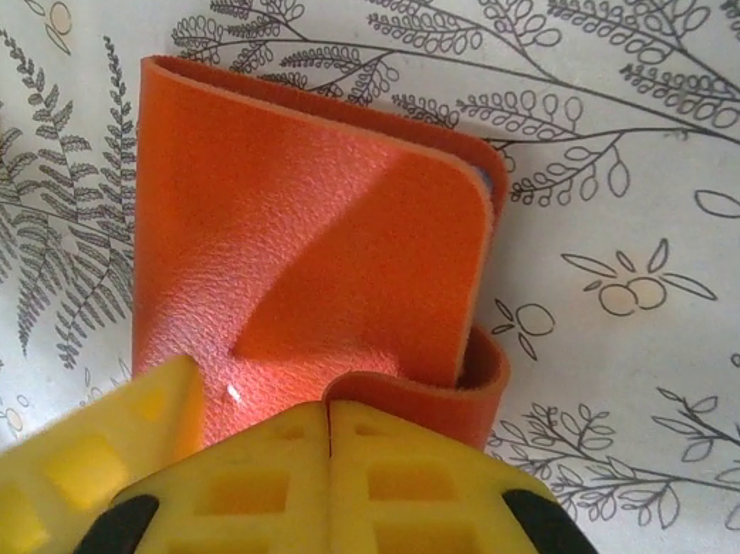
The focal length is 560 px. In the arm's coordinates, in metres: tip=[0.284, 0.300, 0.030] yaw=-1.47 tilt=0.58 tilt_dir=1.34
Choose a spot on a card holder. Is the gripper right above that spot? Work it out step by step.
Card holder: pixel (313, 229)
Going straight down, the gripper lands at: (377, 379)
Gap right in the picture ≈ -0.003 m
Gap up in the picture ≈ 0.034 m
Picture right, in the arm's axes = (cos(yaw), sin(yaw)) = (cos(-1.47), sin(-1.47)) = (0.101, -0.995)
Picture up, in the arm's axes = (-sin(yaw), cos(yaw)) = (0.995, 0.101)
Move = gap right * picture right + gap up * picture up = -0.003 * (0.101, -0.995) + 0.034 * (0.995, 0.101) = (0.034, 0.006) m
New position = tip + move = (0.284, 0.300) + (0.034, 0.006) = (0.318, 0.306) m
Length of the move = sqrt(0.034^2 + 0.006^2) = 0.035 m
Lined up (within 0.02 m)? 0.035 >= 0.02, so no
